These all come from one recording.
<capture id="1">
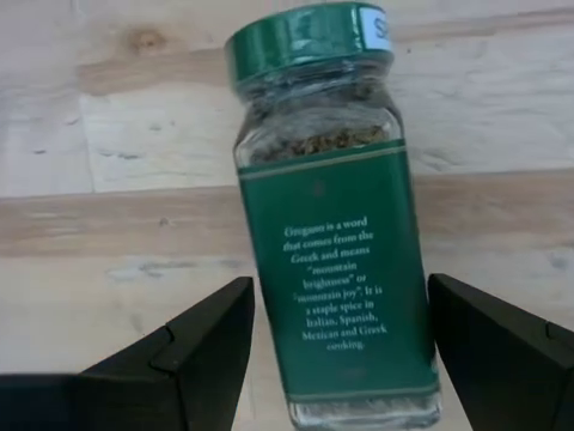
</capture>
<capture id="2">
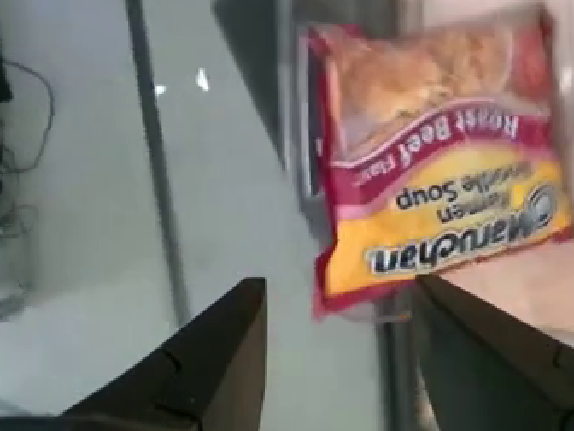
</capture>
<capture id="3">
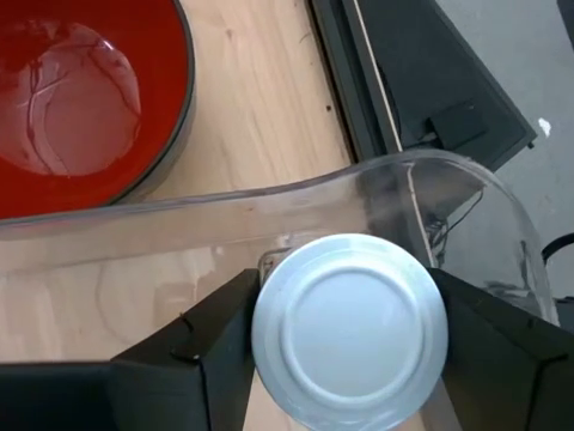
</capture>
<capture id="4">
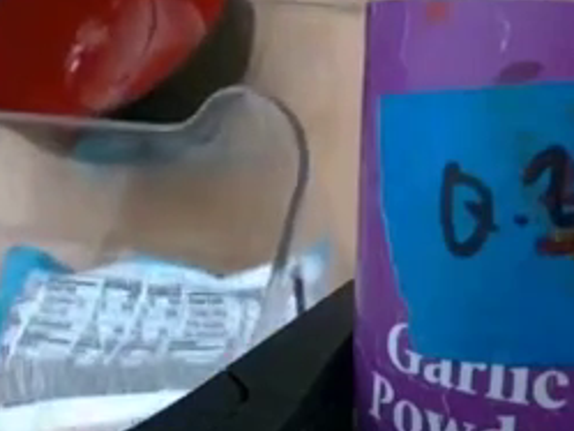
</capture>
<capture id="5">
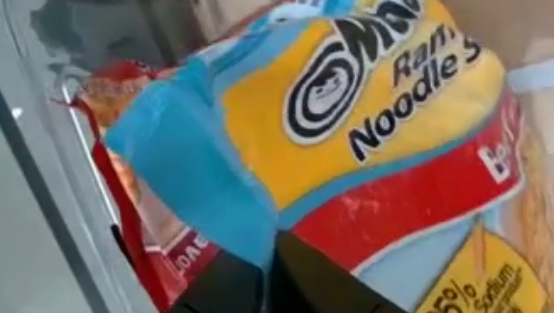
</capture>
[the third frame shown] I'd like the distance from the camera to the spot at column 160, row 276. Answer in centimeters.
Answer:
It's about 18.8 centimeters away.
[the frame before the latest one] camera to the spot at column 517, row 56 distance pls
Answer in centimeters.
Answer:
Roughly 5.7 centimeters from the viewpoint.
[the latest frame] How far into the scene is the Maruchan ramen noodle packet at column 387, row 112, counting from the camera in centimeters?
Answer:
I'd estimate 14.7 centimeters.
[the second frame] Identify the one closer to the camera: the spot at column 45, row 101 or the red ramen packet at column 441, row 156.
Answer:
The red ramen packet at column 441, row 156.
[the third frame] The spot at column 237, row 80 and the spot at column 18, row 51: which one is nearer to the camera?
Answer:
Going with the spot at column 18, row 51.
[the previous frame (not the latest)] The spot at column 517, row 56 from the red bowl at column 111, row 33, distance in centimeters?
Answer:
Just about 31.3 centimeters.
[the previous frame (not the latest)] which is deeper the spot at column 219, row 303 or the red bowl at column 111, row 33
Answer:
I think the red bowl at column 111, row 33.
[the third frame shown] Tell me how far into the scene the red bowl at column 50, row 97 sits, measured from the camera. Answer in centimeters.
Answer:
Looks like 16.1 centimeters.
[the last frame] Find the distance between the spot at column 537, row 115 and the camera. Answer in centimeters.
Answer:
I'd say 21.0 centimeters.
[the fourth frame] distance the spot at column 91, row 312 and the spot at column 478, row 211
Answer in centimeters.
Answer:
Estimated: 22.1 centimeters.
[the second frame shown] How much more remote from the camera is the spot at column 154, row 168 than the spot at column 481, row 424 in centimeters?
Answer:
It's 158.6 centimeters farther away.
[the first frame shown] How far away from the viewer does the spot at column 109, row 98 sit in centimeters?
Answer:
Around 16.2 centimeters.
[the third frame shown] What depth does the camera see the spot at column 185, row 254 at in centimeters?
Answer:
The camera is 19.1 centimeters from the spot at column 185, row 254.
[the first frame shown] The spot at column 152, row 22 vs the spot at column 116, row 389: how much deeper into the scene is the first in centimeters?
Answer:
The spot at column 152, row 22 is farther by 10.9 centimeters.
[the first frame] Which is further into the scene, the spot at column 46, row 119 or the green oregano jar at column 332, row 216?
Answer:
I think the spot at column 46, row 119.
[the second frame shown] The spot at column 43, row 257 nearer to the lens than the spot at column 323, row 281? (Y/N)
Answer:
N
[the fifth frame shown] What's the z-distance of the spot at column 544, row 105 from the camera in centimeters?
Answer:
The spot at column 544, row 105 sits about 20.8 centimeters away.
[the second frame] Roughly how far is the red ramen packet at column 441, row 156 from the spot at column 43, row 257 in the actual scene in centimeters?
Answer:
roughly 220.2 centimeters
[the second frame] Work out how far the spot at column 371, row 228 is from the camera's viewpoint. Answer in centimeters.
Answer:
The depth is 20.1 centimeters.
